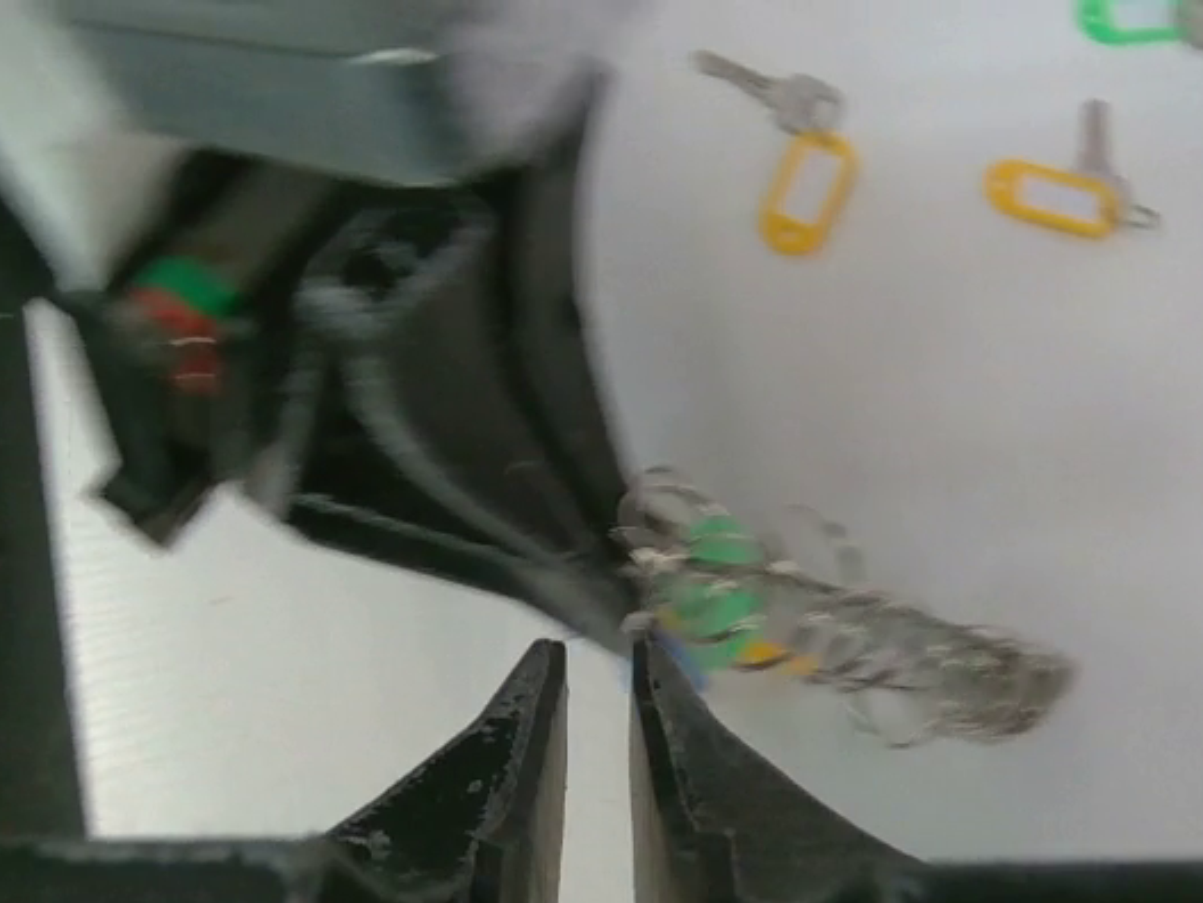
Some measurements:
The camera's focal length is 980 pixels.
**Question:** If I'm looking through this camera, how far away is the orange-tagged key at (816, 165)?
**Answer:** About 33.3 cm.

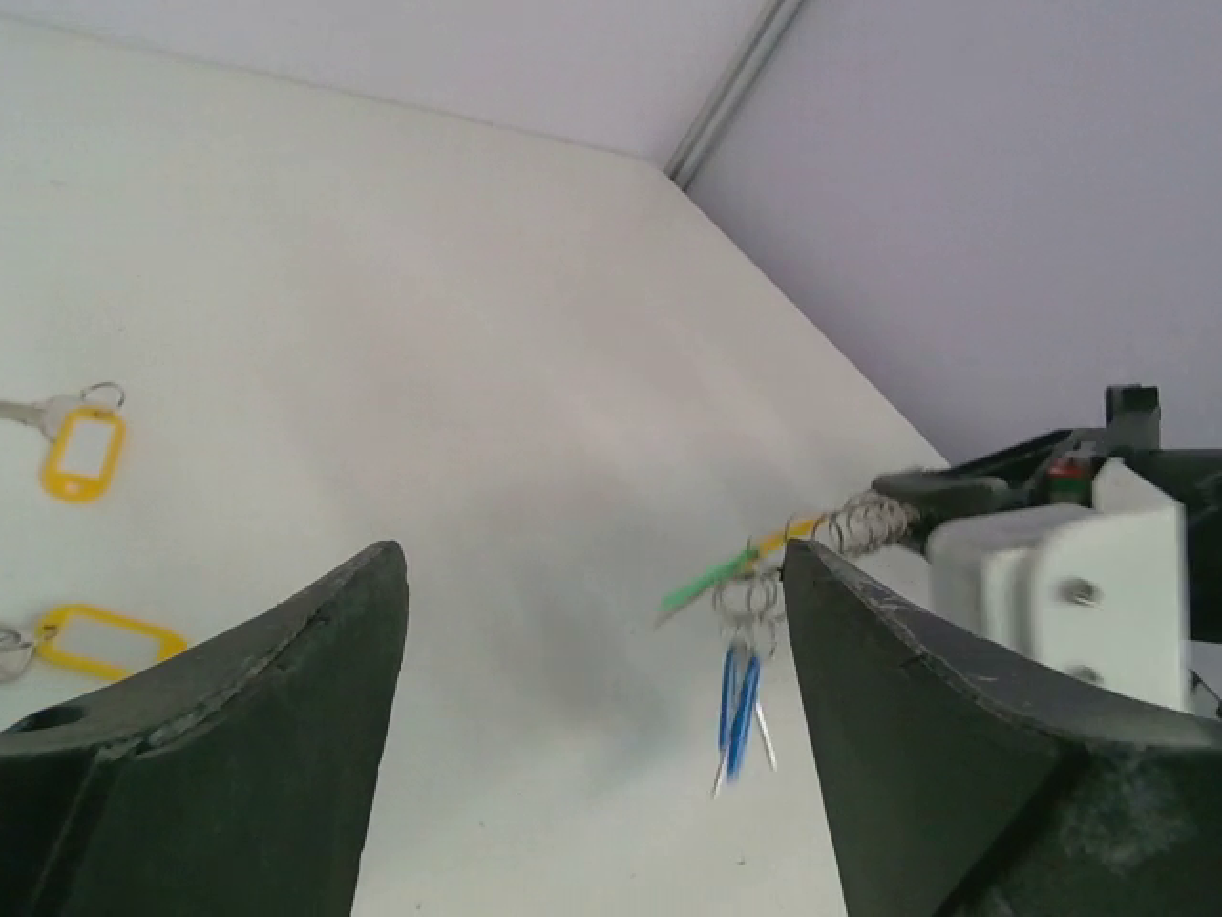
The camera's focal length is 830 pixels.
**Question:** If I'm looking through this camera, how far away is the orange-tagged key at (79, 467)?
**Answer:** About 31.8 cm.

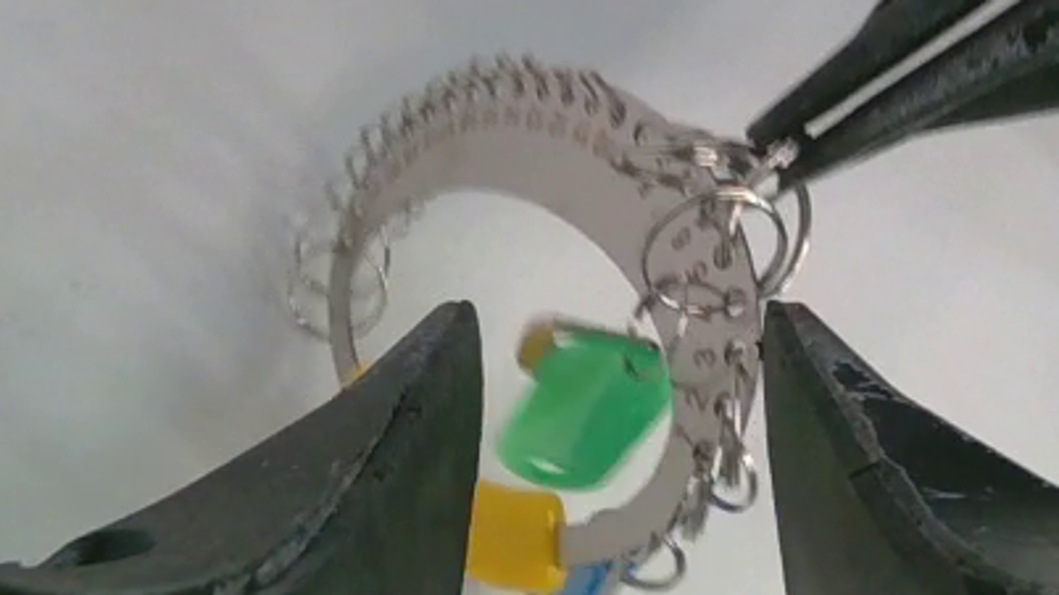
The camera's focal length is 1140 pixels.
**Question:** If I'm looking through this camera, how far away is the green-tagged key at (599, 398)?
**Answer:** About 18.8 cm.

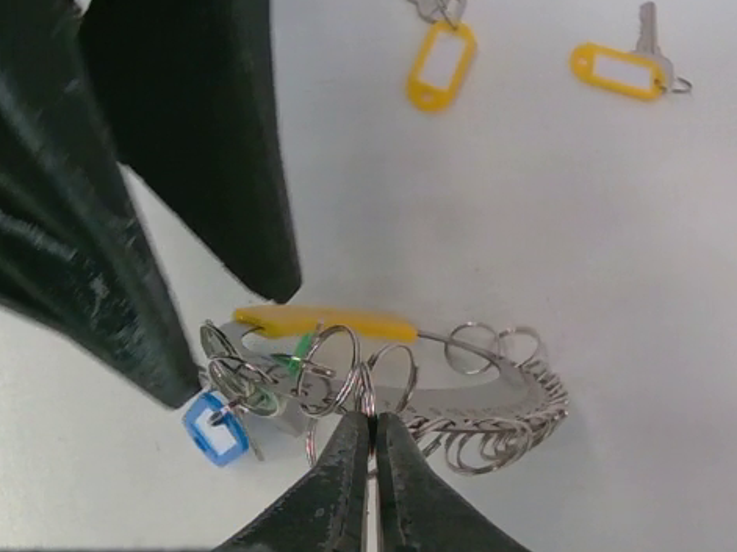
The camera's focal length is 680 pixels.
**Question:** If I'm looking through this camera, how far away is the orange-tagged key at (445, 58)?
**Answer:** About 30.7 cm.

